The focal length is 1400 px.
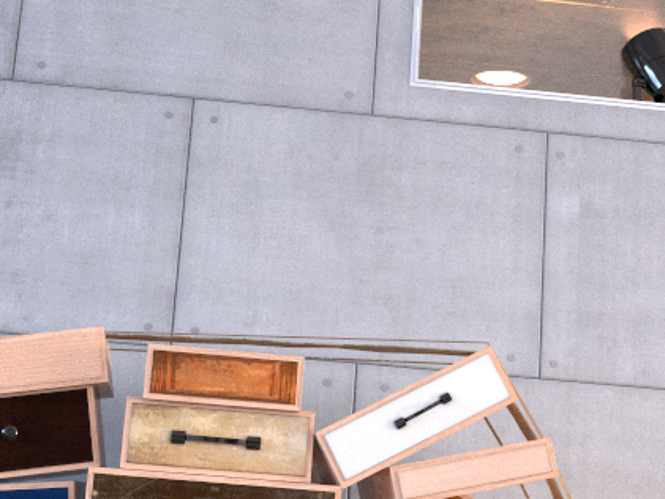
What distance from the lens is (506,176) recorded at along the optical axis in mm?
3928

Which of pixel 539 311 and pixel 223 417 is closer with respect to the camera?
pixel 223 417

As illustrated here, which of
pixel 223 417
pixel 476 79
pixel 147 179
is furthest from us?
pixel 476 79

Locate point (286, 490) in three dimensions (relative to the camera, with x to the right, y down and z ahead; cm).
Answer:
(-10, 50, 291)

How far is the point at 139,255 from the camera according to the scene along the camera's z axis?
3.76 metres

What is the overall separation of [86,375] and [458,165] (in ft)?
4.54

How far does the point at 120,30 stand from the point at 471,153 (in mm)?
1040

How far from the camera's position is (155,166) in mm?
3809

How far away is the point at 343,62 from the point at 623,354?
112 cm

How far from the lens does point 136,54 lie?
152 inches

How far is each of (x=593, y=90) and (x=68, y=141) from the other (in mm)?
1531

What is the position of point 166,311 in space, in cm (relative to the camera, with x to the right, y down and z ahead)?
(-44, 17, 374)

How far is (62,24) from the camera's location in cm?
385

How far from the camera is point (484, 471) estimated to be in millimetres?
2972

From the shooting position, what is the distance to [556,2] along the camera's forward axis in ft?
13.7

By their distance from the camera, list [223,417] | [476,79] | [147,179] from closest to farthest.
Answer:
[223,417] < [147,179] < [476,79]

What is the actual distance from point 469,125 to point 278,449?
1.35 meters

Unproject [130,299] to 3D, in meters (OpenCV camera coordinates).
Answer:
(-0.54, 0.13, 3.73)

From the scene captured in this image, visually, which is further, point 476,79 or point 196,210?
point 476,79

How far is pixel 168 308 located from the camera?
374 centimetres

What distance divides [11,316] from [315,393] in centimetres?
83

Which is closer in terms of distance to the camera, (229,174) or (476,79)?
(229,174)

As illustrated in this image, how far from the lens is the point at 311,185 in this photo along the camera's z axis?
385cm
